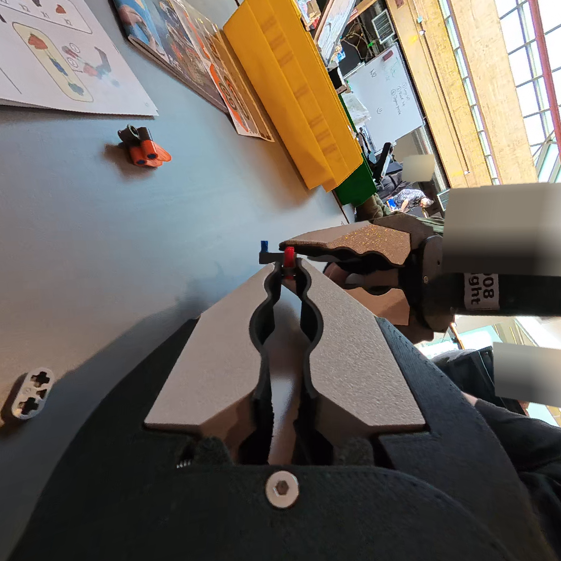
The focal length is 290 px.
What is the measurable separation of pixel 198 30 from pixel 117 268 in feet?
1.15

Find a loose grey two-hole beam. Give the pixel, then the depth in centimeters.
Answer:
(28, 393), 8.8 centimeters

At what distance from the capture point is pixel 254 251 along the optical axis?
25.4cm

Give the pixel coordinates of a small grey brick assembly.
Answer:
(268, 256)

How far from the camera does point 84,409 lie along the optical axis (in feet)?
0.33

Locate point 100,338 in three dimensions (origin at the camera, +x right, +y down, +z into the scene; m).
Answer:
(-0.071, 0.024, 0.116)

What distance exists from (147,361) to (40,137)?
0.12 meters

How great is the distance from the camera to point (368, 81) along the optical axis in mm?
3322

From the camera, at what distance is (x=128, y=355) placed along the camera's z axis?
0.402 feet

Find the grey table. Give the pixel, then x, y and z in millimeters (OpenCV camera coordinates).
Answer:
(60, 244), at (-87, -14, 118)

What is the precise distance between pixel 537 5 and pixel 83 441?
719.5cm

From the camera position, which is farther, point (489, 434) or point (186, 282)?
point (186, 282)

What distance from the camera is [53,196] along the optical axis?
124 mm

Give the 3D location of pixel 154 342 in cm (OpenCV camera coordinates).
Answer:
(-5.9, 3.0, 13.6)

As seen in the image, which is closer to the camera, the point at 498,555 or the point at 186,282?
the point at 498,555

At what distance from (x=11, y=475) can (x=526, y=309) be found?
25.3 centimetres

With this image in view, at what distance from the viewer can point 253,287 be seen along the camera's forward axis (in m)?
0.11

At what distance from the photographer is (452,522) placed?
0.04 metres

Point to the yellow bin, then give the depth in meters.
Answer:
(293, 89), 0.447 meters

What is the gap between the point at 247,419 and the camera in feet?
0.23
